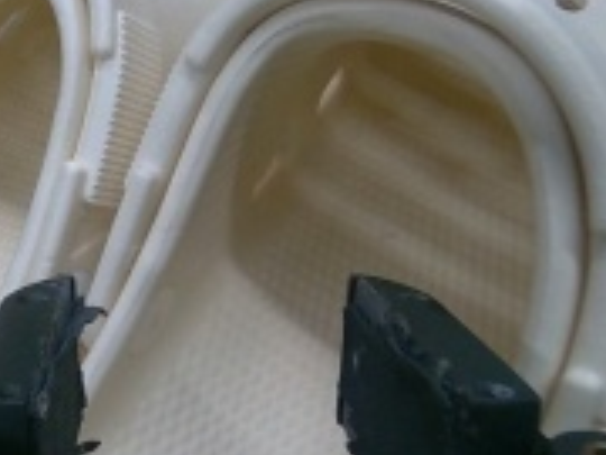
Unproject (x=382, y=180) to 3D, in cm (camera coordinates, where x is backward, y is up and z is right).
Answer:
(-22.9, 1.4, 2.2)

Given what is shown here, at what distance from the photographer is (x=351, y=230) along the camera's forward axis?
219 millimetres

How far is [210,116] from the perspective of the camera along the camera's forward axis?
133 millimetres

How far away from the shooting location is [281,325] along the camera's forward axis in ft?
0.661

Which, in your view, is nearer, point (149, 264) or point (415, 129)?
point (149, 264)

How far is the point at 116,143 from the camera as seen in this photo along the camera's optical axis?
5.52 inches

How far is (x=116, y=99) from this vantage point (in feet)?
0.453

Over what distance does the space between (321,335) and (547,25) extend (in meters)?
0.111

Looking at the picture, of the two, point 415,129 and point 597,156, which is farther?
point 415,129

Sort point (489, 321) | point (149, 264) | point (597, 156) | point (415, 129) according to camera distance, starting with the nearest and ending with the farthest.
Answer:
point (597, 156) < point (149, 264) < point (489, 321) < point (415, 129)

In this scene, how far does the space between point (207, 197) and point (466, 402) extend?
80mm

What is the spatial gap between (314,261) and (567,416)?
0.356ft

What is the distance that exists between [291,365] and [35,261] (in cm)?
8.1

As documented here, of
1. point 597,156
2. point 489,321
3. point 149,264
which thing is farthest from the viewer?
point 489,321

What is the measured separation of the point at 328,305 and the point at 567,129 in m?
0.105

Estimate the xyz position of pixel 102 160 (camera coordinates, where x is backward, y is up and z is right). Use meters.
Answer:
(-0.138, 0.013, -0.038)

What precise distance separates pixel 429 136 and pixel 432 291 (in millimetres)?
53

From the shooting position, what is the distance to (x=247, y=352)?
19.7 centimetres

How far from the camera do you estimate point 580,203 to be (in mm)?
111

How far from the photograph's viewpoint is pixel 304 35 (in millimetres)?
128

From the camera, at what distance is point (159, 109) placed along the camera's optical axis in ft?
0.438

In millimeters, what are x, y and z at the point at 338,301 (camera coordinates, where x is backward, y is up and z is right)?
(-205, -20, 9)

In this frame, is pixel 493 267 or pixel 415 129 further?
pixel 415 129
